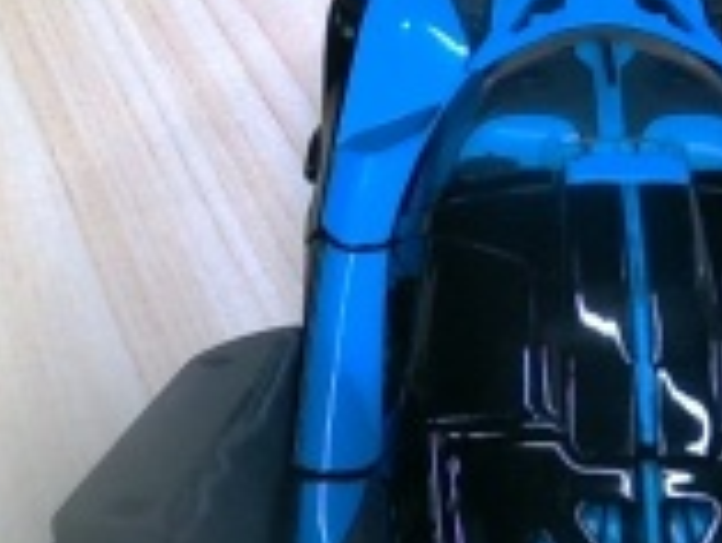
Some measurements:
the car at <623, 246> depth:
79 millimeters
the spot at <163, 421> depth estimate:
81 millimeters
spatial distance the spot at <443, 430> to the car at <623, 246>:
21 millimeters
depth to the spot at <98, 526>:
68 millimeters
